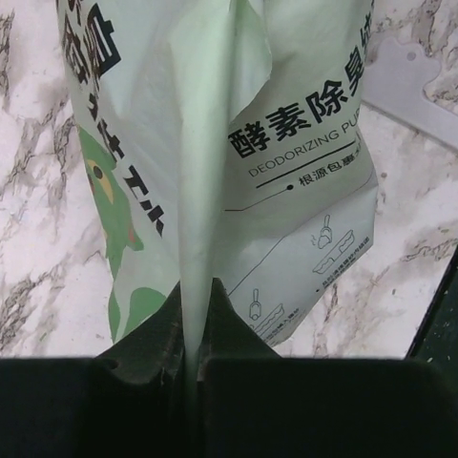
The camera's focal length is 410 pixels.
Q: whats the distance to the bag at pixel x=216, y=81 from the gripper fingers
I need it in meters. Round it.
A: 0.08
